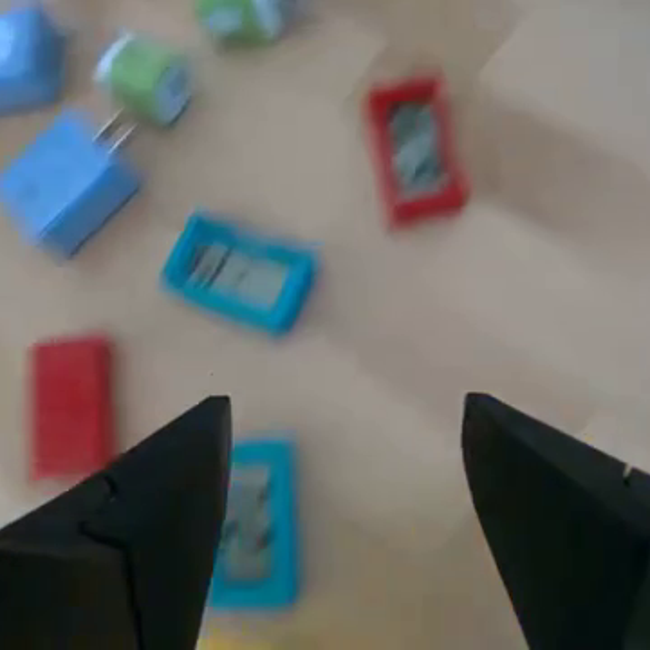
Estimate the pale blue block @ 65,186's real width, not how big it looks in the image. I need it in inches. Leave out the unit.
2.2
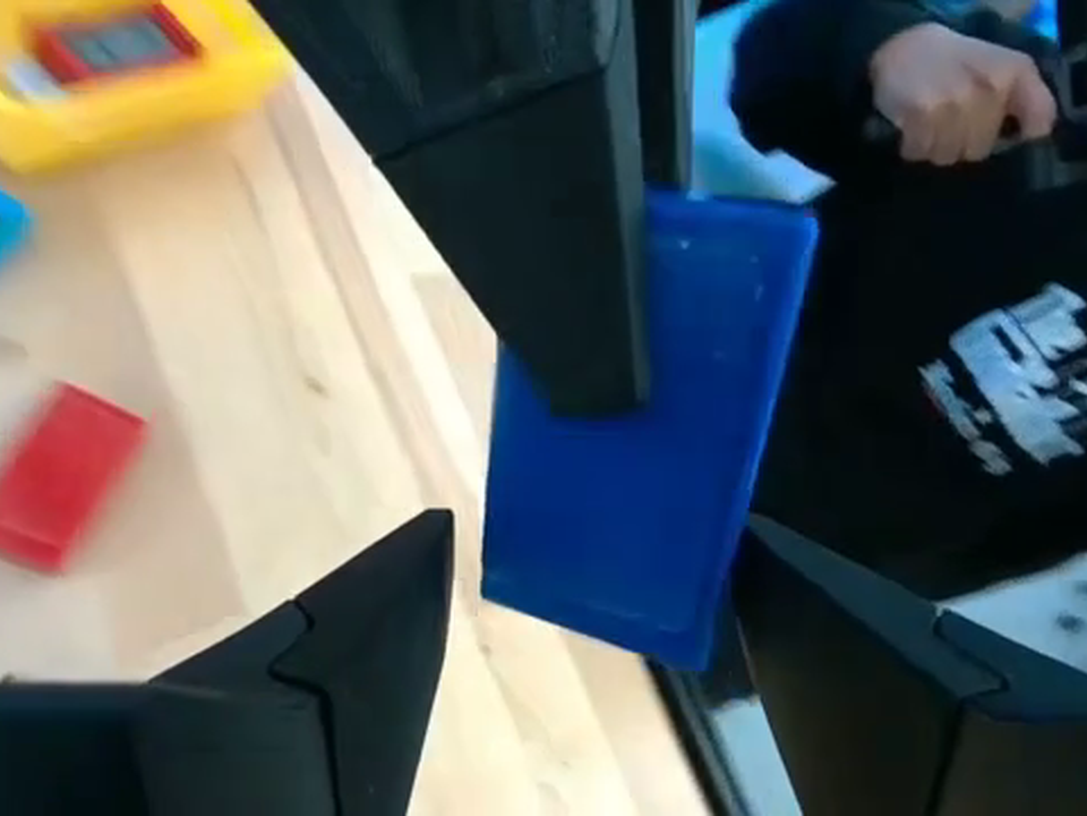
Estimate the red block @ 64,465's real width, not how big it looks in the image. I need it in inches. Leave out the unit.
1.3
